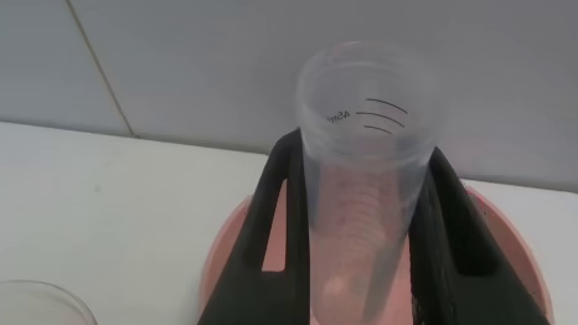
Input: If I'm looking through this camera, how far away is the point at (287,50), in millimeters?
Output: 260
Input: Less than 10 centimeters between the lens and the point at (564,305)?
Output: No.
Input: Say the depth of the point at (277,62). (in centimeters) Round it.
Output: 27
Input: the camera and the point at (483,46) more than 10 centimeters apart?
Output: Yes.
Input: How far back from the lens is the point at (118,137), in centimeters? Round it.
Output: 36
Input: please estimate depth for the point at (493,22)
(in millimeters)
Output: 214
